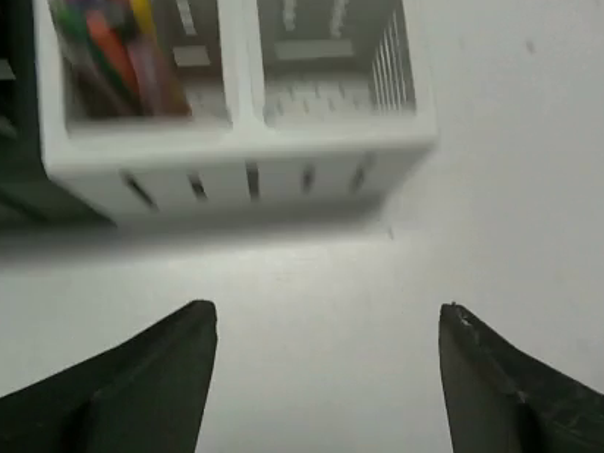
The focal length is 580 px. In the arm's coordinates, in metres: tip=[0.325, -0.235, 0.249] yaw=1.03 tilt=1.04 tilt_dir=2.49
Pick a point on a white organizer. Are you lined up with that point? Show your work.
White organizer: pixel (337, 128)
Going straight down, the gripper lands at: (271, 327)
Gap right in the image ≈ 0.022 m
Gap up in the image ≈ 0.093 m
Image right, in the arm's axes = (cos(yaw), sin(yaw)) = (cos(1.03), sin(1.03)) = (0.515, 0.857)
Image up, in the arm's axes = (-sin(yaw), cos(yaw)) = (-0.857, 0.515)
Move = gap right × image right + gap up × image up = 0.022 × (0.515, 0.857) + 0.093 × (-0.857, 0.515) = (-0.068, 0.067) m
Goal = tip + move = (0.325, -0.235) + (-0.068, 0.067) = (0.257, -0.168) m
Distance to move = √((-0.068)² + 0.067²) = 0.095 m
Lined up (within 0.02 m)? 0.095 ≥ 0.02, so no
